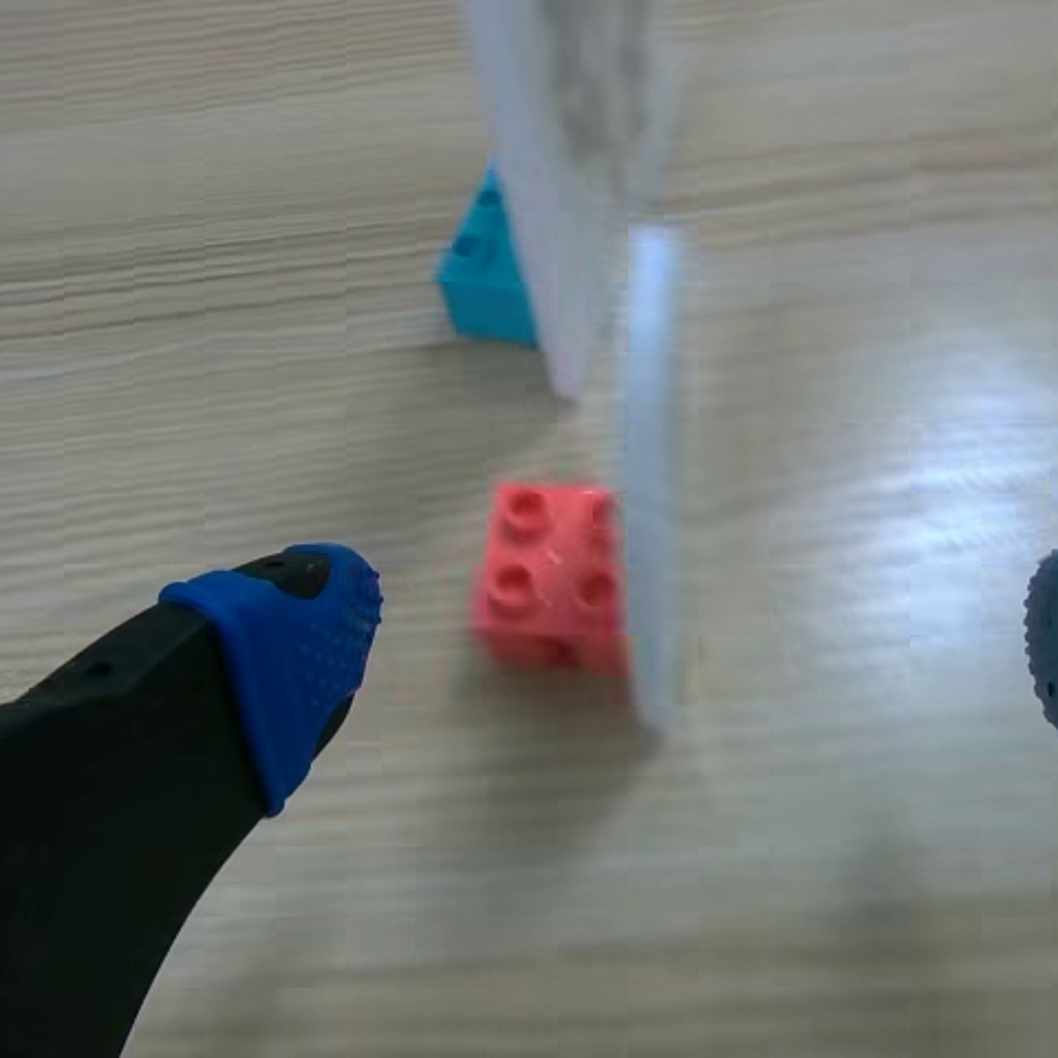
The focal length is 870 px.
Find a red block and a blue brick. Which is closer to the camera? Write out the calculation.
Red block: pixel (547, 578), depth ≈ 17.0 cm
Blue brick: pixel (479, 276), depth ≈ 21.0 cm
Depths: 17.0 < 21.0
Closer: red block
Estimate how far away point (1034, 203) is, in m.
0.233
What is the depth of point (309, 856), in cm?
17.1
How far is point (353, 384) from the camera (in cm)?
22.1
